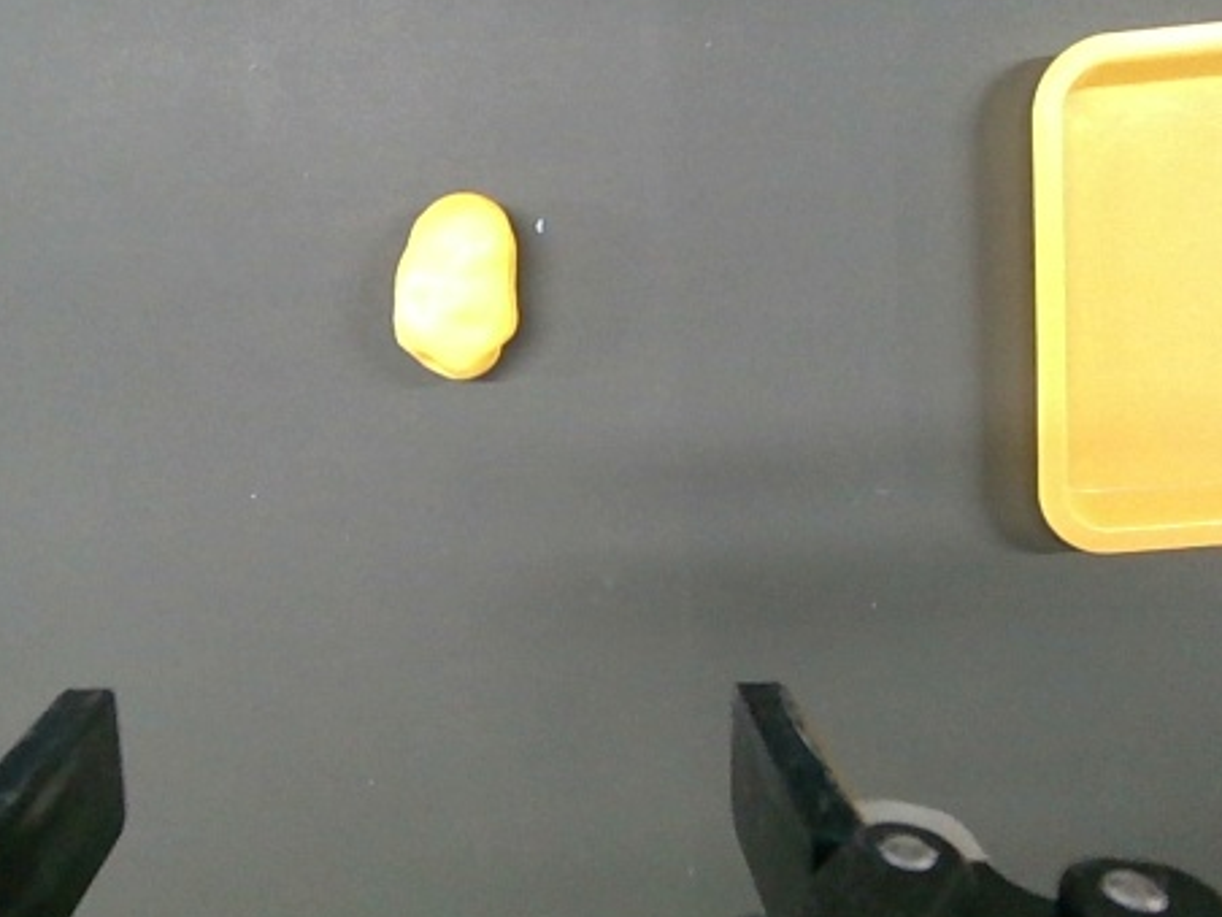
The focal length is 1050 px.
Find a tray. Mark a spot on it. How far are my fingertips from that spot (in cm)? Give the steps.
Where the fingertips would meet: pixel (429, 754), depth: about 16.4 cm
Tray: pixel (1193, 144), depth: about 53.4 cm
Forward = object depth - fingertip depth = 53.4 - 16.4 = 37.0 cm
Right of the fingertips: about 37.0 cm
Down from the fingertips: about -17.2 cm
Total distance = sqrt(forward^2 + right^2 + down^2) = sqrt(37.0^2 + 37.0^2 + (-17.2)^2) = 55.1 cm
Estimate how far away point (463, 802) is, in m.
0.609
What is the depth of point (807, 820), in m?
0.115
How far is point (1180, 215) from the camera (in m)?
0.540
